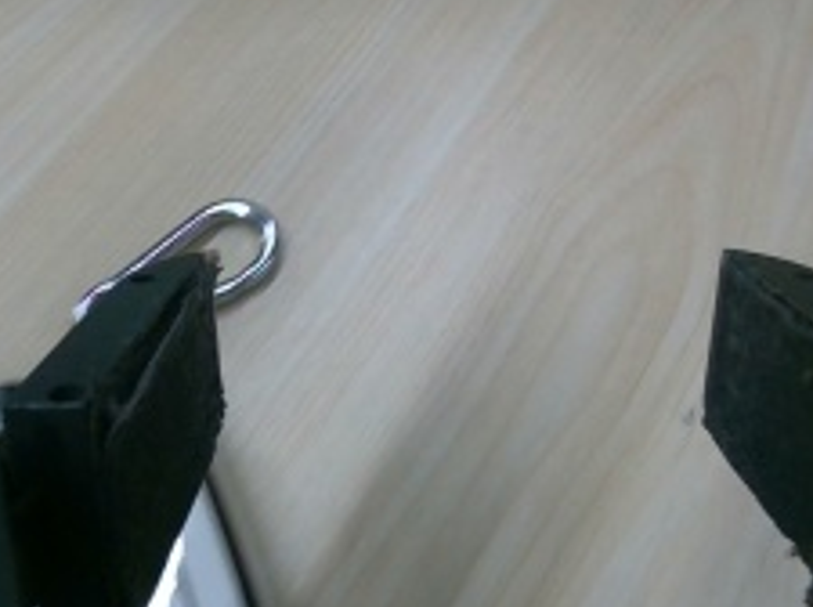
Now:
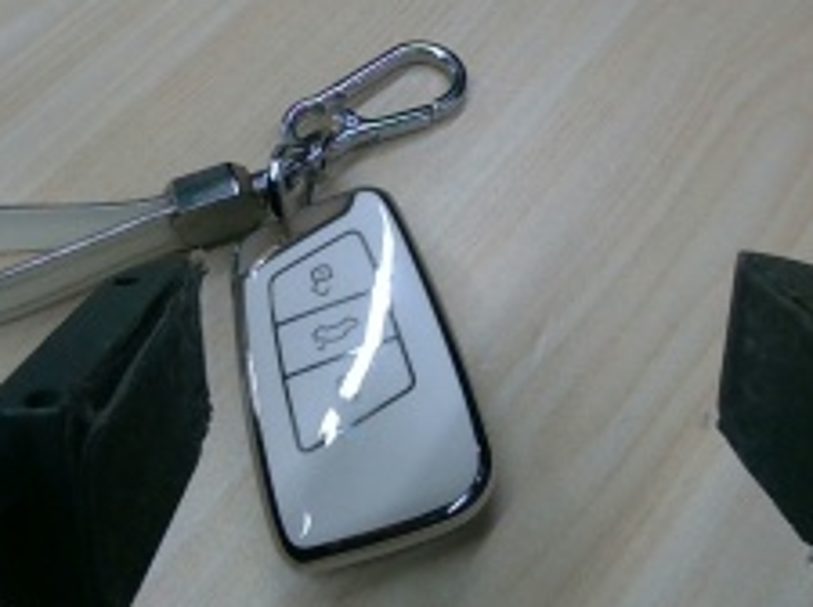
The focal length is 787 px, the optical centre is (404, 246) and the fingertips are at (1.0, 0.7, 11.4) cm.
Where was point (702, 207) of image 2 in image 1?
[530, 370]
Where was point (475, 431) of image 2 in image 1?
out of view
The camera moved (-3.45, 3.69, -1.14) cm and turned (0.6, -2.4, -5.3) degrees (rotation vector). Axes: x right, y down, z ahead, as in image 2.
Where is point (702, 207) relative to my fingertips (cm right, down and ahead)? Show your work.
Match in image 1: (530, 370)
Lens distortion: small
Without the rotation = (530, 370) rotated by (-0.6, 2.4, 5.3) degrees = (552, 392)
Parallax in y = 392 - 207 = 185 px
Pixels from centre = 392 - 246 = 146 px
Depth = (focal length × move down - pixels from centre × move ahead) / parallax = (787 × 3.69 - 146 × (-1.14)) / 185 = (2904.03 - (-166.44)) / 185 = 3070.47 / 185 = 16.6 cm
Right of the camera = (x - centre x) × depth / focal length = (702 - 404) × 16.6 / 787 = 6.3 cm
Down from the camera = (y - centre y) × depth / focal length = (207 - 246) × 16.6 / 787 = -0.8 cm
Offset = (right, down, depth) - fingertips = (6.3, -0.8, 16.6) - (1.0, 0.7, 11.4) = (5.3, -1.5, 5.2) cm
Would closing now pinch that exact spot? no
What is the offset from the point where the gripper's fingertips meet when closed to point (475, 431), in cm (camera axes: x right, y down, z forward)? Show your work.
Match in image 1: out of view, so can't triangulate
Estimated depth ≈ 13.3 cm
Right of the camera = (x - centre x) × depth / focal length = (475 - 404) × 13.3 / 787 = 1.2 cm
Down from the camera = (y - centre y) × depth / focal length = (431 - 246) × 13.3 / 787 = 3.1 cm
Offset = (right, down, depth) - fingertips = (1.2, 3.1, 13.3) - (1.0, 0.7, 11.4) = (0.2, 2.4, 1.9) cm
Would closing now pinch that exact spot? no
